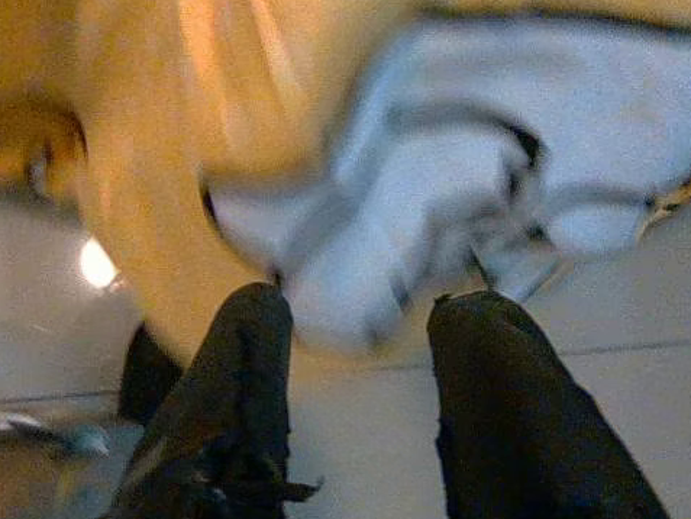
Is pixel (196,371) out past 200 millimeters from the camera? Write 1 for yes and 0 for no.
0

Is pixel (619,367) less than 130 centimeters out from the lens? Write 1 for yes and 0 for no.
1

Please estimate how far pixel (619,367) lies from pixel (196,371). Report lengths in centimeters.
65.5 centimeters.

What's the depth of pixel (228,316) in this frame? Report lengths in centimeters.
8.8 centimeters.

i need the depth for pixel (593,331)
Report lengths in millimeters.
636 millimeters.

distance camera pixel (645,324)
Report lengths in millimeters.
648 millimeters.

